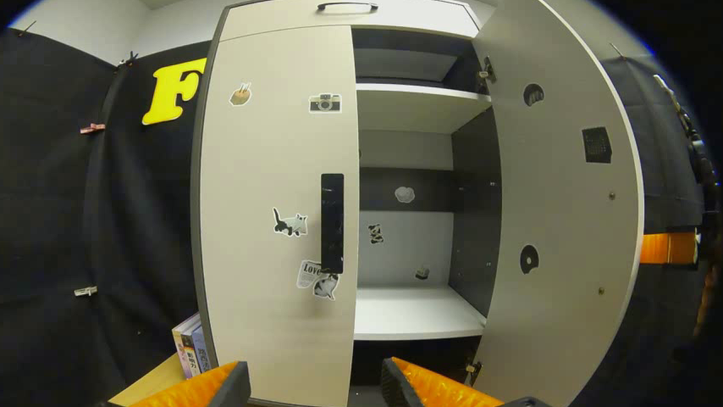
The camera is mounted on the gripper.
1. Find the depth of the surface at (256, 248). Reply in plain English.
The camera is 38.1 cm from the surface at (256, 248).
2. Any idea how far the surface at (256, 248) is from the surface at (115, 168)? Reply in plain English.
Estimated: 85.3 cm.
3. distance from camera to the surface at (115, 168)? Reply in plain English.
The depth is 70.0 cm.
4. how far the surface at (363, 230) from the surface at (393, 144)
Reply in plain English.
About 26.1 cm, straight-line.
5. The surface at (264, 331) or the surface at (393, 144), which one's closer? Reply in plain English.
The surface at (264, 331) sits closer.
6. How far apart, point to point, are the surface at (220, 272) and the surface at (168, 315)? Reply in plain English.
It comes to 69.5 cm.
